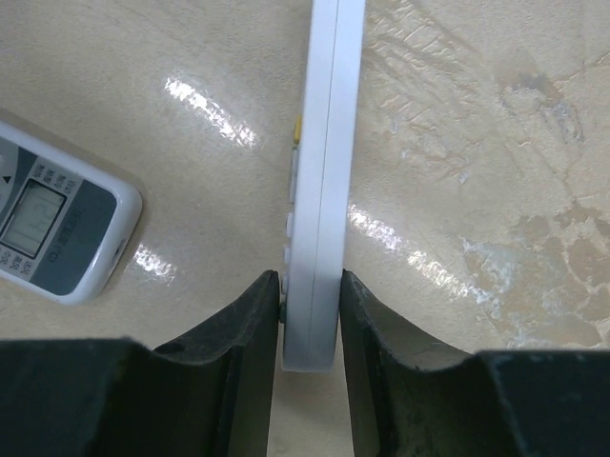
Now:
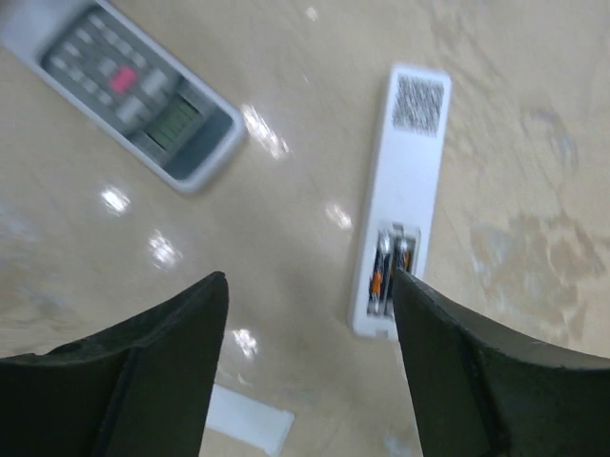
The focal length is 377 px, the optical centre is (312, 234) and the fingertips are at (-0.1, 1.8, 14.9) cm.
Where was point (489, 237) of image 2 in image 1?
[488, 257]
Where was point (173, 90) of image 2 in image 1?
[17, 172]
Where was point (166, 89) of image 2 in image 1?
[5, 172]
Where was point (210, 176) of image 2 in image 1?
[104, 274]
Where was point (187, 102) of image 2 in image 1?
[42, 185]
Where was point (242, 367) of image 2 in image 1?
out of view
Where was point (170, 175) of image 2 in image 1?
[46, 288]
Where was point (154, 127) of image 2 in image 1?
[8, 228]
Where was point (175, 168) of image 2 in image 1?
[51, 277]
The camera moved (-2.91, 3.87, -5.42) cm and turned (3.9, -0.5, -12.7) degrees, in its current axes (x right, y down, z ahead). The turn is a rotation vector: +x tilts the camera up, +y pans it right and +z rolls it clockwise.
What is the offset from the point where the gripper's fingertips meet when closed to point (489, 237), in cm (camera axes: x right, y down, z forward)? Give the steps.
Match in image 1: (488, 257)
Lens distortion: small
Corrected for the turn = (488, 257) rotated by (-3.9, 0.5, 12.7) degrees = (481, 322)
Shift in y = 322 - 237 = 85 px
Pixels from centre = 322 - 234 = 88 px
Depth = (focal length * move down - pixels from centre * move ahead) / shift = (377 * 3.87 - 88 * (-5.42)) / 85 = (1458.99 - (-476.96)) / 85 = 1935.95 / 85 = 22.8 cm
Right of the camera = (x - centre x) * depth / focal length = (489 - 312) * 22.8 / 377 = 10.7 cm
Down from the camera = (y - centre y) * depth / focal length = (237 - 234) * 22.8 / 377 = 0.2 cm
Offset = (right, down, depth) - fingertips = (10.7, 0.2, 22.8) - (-0.1, 1.8, 14.9) = (10.8, -1.6, 7.9) cm
Between the fingers? no
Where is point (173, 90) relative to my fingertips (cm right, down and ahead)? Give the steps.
Match in image 1: (17, 172)
Lens distortion: small
Corrected for the turn = (17, 172) rotated by (-3.9, 0.5, 12.7) degrees = (44, 137)
Shift in x = 44 - 173 = -129 px
Pixels from centre = 44 - 312 = -268 px
Depth = (focal length * move right - pixels from centre * move ahead) / shift = (377 * (-2.91) - (-268) * (-5.42)) / (-129) = (-1097.07 - 1452.56) / (-129) = -2549.63 / (-129) = 19.8 cm
Right of the camera = (x - centre x) * depth / focal length = (173 - 312) * 19.8 / 377 = -7.3 cm
Down from the camera = (y - centre y) * depth / focal length = (90 - 234) * 19.8 / 377 = -7.6 cm
Offset = (right, down, depth) - fingertips = (-7.3, -7.6, 19.8) - (-0.1, 1.8, 14.9) = (-7.2, -9.4, 4.9) cm
Between the fingers? no
